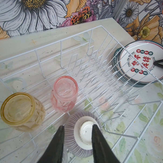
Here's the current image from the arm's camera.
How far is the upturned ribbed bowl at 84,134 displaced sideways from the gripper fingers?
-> Right by 14 millimeters.
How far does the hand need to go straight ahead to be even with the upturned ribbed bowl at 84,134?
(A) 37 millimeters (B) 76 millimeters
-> B
